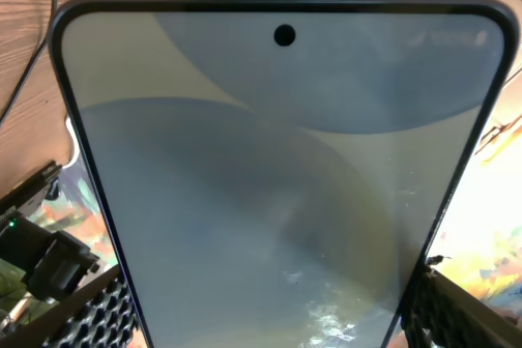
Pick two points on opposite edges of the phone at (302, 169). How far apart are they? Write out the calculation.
Real span ≈ 7.7 cm
Edges: (87, 169), (464, 169)
Span in the image = 464 - 87 = 377 px
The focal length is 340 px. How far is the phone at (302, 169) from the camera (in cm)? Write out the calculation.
Depth = focal length × real span / span in the image = 340 × 7.7 / 377 = 6.9 cm
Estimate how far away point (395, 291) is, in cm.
8.7
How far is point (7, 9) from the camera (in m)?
0.28
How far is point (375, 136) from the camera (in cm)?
6.5
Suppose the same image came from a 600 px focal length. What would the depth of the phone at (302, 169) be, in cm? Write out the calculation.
Depth = focal length × real span / span in the image = 600 × 7.7 / 377 = 12.3 cm
